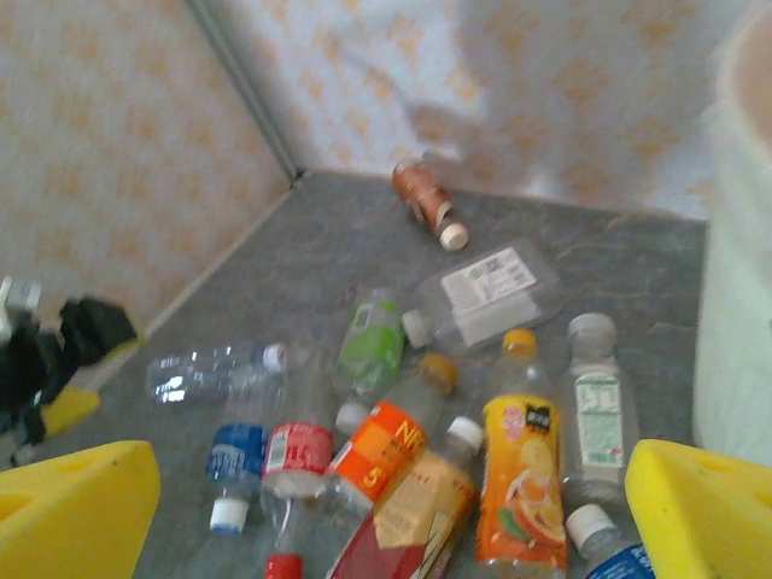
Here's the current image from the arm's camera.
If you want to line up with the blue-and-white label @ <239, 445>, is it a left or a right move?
left
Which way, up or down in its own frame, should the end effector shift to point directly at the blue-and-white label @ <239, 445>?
down
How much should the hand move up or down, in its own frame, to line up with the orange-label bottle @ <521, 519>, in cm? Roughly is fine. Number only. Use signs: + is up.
-22
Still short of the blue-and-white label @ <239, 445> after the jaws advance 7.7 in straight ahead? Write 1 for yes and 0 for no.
1
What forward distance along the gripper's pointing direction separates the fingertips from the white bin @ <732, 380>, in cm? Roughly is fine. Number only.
13
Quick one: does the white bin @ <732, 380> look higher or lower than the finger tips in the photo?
higher
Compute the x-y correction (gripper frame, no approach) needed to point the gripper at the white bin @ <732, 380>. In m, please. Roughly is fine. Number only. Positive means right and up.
(0.18, -0.08)
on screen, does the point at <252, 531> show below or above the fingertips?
below
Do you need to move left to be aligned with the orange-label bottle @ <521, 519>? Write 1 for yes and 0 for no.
0
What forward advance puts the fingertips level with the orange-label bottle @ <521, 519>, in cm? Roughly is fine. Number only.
15
